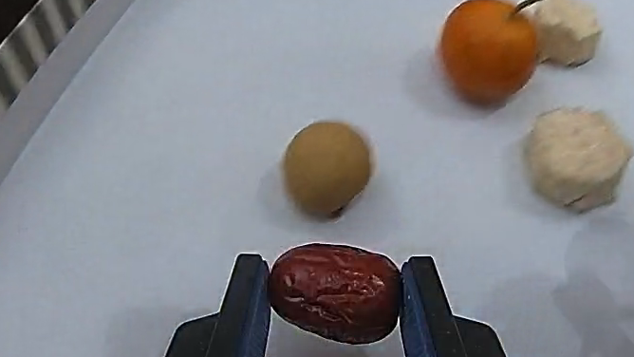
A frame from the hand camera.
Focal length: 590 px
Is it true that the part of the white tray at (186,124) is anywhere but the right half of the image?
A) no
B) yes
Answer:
B)
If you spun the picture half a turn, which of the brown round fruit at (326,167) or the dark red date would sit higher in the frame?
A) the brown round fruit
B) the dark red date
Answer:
B)
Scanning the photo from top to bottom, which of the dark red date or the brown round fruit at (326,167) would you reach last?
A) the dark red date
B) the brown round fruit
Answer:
A)
